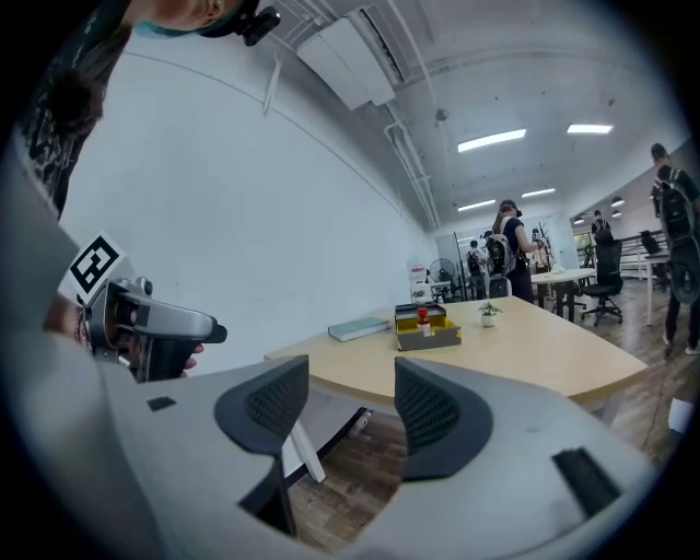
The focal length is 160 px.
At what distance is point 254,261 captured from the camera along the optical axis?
2.078ft

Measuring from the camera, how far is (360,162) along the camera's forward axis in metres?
1.827

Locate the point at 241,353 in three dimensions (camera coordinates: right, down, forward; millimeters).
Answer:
(-407, 286, 517)

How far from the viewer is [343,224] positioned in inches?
49.54

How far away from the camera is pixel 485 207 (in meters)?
4.181

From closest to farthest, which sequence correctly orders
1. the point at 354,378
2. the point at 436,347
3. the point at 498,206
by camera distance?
the point at 354,378 < the point at 436,347 < the point at 498,206

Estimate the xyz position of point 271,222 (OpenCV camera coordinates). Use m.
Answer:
(-0.380, -0.264, 0.731)

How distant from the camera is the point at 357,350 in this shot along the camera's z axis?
0.541m

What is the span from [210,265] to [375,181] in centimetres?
229.3

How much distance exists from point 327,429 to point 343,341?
25.16 inches

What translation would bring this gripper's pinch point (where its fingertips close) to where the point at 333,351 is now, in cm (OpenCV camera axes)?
(-5.5, 21.4, 45.2)

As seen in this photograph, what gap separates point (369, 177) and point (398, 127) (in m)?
0.917

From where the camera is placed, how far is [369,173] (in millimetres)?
1988

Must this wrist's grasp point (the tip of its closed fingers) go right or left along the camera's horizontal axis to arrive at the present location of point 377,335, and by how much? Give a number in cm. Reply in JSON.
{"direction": "right", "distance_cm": 12.3}

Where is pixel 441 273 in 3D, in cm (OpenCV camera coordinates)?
(291.0, -10.2, 489.5)

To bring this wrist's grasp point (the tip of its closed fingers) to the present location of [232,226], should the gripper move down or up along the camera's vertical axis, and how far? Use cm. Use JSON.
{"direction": "up", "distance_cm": 25.7}

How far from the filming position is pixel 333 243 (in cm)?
110.1

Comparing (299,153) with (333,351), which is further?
(299,153)

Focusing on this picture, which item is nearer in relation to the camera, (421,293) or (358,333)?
(358,333)

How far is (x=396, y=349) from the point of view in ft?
1.632

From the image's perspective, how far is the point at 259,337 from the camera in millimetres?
592

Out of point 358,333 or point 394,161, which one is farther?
point 394,161

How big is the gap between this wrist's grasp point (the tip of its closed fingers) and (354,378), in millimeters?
317

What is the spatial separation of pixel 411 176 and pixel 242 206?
3.099 m

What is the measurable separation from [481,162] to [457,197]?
1.501 m

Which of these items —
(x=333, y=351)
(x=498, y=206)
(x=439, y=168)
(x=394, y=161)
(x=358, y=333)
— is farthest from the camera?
(x=498, y=206)

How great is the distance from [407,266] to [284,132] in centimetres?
239.9
